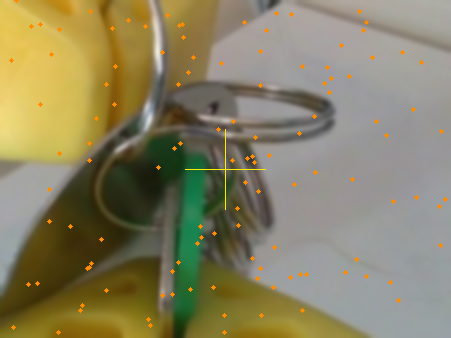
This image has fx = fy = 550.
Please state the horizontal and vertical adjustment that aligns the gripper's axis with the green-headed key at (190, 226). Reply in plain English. You'd go 1 millimeter to the right and 26 millimeters up.
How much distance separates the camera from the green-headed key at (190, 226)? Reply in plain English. 69 millimeters from the camera.
